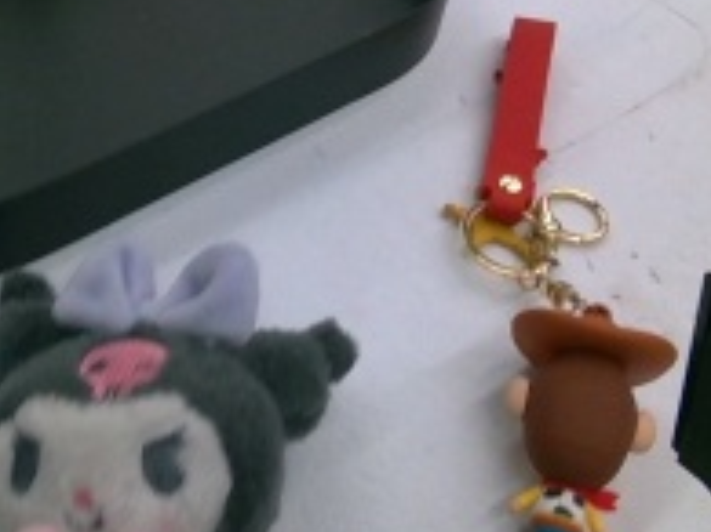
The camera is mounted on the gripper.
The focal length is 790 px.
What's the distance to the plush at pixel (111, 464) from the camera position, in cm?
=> 14.2 centimeters
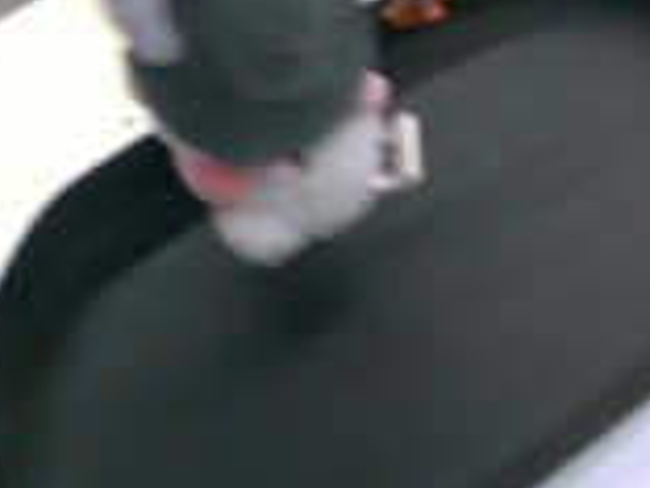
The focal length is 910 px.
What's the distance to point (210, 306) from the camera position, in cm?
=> 29.0 centimeters
